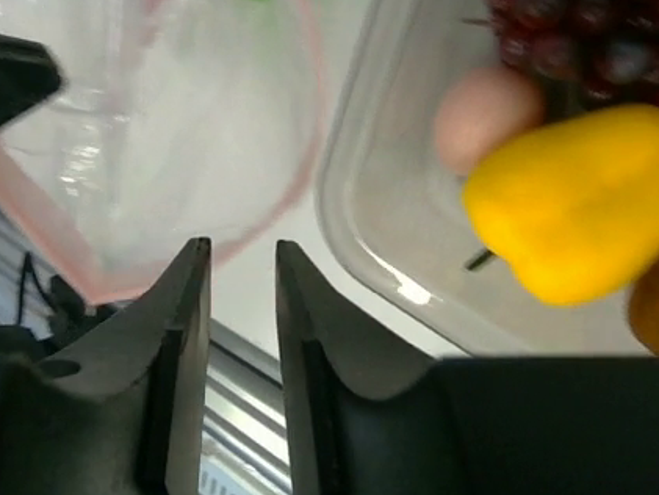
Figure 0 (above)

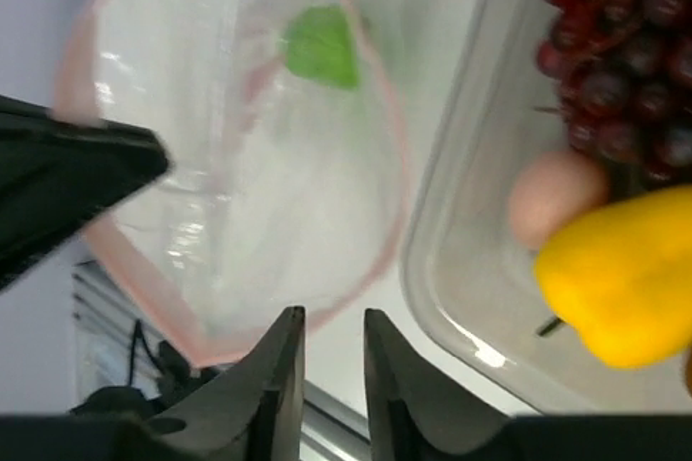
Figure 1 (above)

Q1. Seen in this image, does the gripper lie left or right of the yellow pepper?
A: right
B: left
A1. B

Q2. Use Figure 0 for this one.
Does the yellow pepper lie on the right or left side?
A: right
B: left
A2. A

